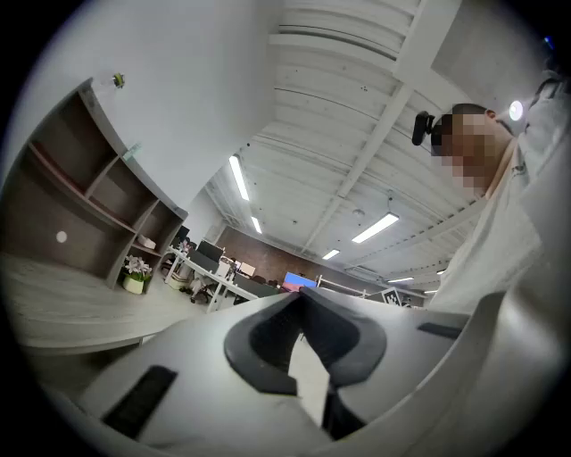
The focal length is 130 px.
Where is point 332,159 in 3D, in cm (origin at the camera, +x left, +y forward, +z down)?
(-56.2, 169.0, -91.8)

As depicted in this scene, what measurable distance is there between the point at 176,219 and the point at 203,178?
1.238 feet

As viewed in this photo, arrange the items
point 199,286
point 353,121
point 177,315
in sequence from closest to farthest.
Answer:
point 353,121 < point 177,315 < point 199,286

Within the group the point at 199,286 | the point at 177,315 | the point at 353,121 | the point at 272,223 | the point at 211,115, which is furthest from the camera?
the point at 272,223

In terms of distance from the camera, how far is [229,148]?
3.353 feet

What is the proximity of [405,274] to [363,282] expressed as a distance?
1654 millimetres

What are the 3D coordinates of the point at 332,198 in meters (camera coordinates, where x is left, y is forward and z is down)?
(-0.738, 2.332, -0.498)

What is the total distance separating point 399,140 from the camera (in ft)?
3.547

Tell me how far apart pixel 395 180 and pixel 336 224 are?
162.4 cm

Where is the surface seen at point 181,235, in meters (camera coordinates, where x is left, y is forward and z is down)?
(2.526, 2.598, 0.206)

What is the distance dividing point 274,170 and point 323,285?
4132 mm

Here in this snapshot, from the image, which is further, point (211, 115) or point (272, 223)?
point (272, 223)

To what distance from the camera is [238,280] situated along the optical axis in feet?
7.623

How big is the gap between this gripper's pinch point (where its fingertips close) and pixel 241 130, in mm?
1386

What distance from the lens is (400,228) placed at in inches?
86.40

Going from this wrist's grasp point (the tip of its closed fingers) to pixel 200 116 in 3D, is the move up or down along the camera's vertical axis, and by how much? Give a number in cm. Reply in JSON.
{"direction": "up", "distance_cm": 73.4}

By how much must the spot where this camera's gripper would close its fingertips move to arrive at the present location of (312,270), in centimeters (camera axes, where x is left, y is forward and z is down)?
(-78.6, 468.0, 159.6)

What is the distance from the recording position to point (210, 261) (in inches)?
93.85

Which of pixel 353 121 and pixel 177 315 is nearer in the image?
pixel 353 121

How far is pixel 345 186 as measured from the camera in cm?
175.4

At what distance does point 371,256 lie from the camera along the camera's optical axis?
354.8 cm

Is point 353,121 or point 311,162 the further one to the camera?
point 311,162

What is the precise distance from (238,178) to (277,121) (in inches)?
43.59

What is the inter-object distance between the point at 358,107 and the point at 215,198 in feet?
14.104

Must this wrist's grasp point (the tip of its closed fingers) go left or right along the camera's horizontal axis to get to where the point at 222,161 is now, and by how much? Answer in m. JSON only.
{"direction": "left", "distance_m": 0.596}

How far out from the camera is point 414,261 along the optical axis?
2.847 m

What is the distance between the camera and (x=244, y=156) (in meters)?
2.232
